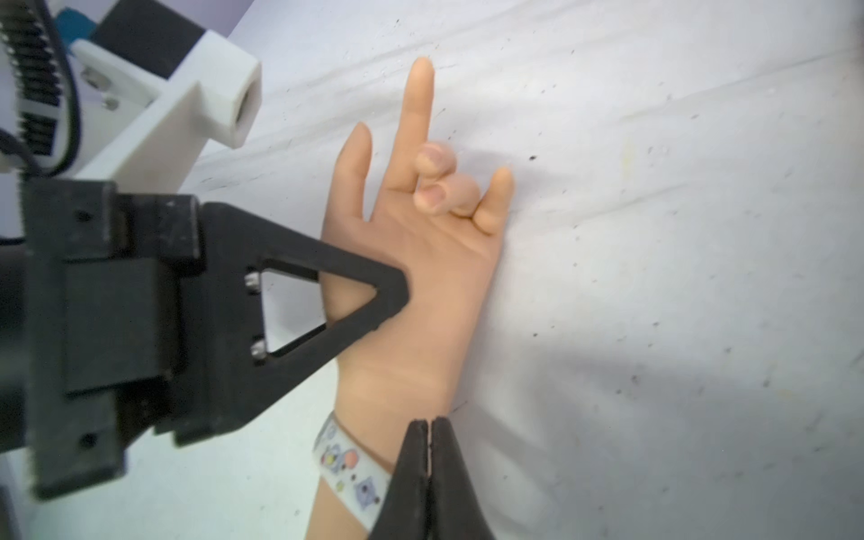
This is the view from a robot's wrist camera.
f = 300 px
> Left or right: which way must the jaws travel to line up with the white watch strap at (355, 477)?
left
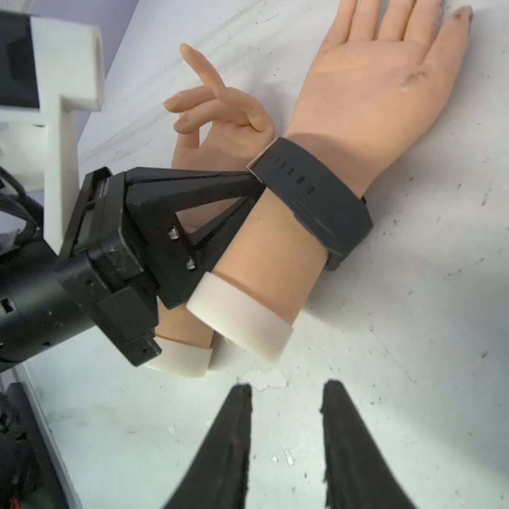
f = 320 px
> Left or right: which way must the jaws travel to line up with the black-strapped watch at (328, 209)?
right
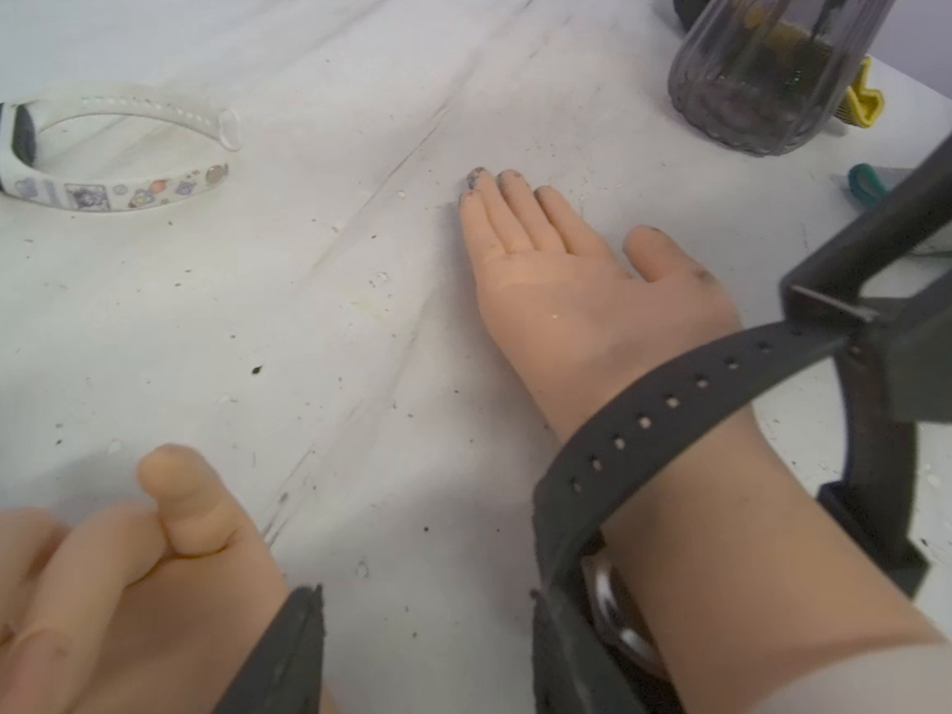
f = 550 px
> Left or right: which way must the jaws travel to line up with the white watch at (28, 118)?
left
